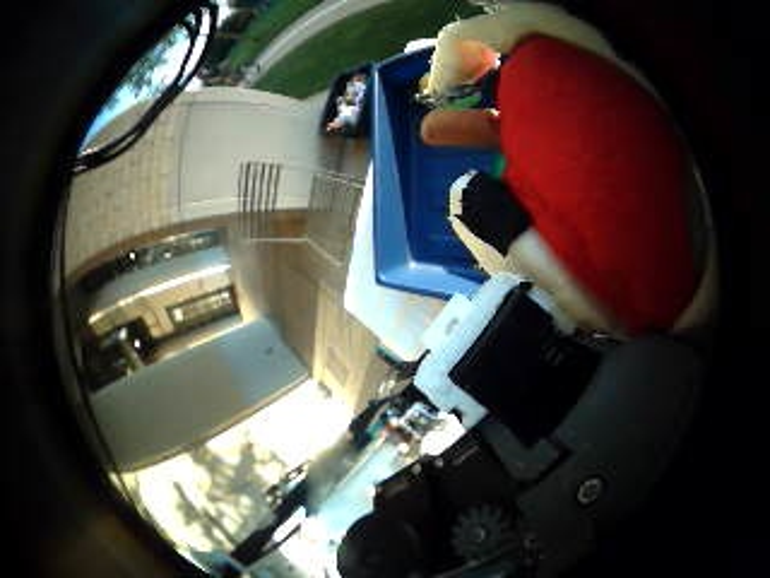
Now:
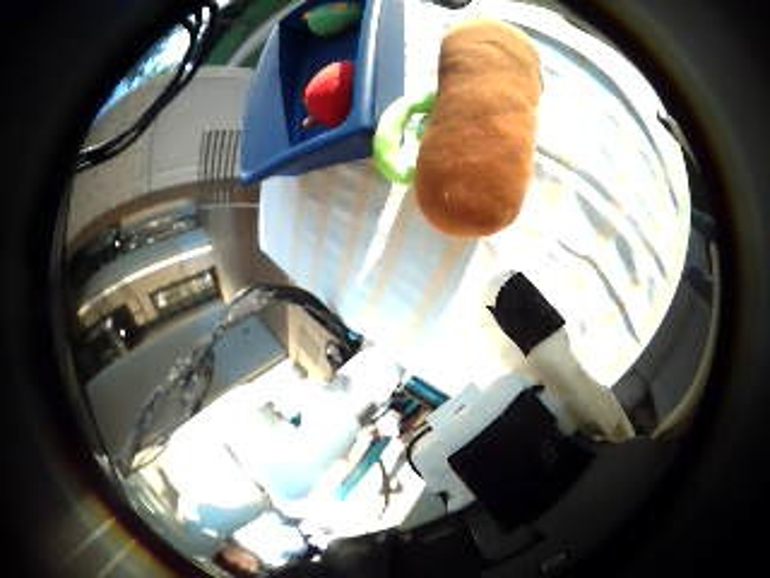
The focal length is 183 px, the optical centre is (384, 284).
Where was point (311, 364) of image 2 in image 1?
[338, 386]
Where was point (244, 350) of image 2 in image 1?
[267, 369]
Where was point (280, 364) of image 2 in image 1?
[303, 384]
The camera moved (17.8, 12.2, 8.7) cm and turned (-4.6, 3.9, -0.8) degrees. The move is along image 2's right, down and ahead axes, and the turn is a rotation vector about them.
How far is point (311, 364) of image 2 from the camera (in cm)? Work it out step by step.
In image 1: (338, 386)
Lens distortion: too large to triangulate
Depth ≈ 253.6 cm
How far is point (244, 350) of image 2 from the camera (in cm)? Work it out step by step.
In image 1: (267, 369)
Lens distortion: too large to triangulate
Depth ≈ 277.0 cm
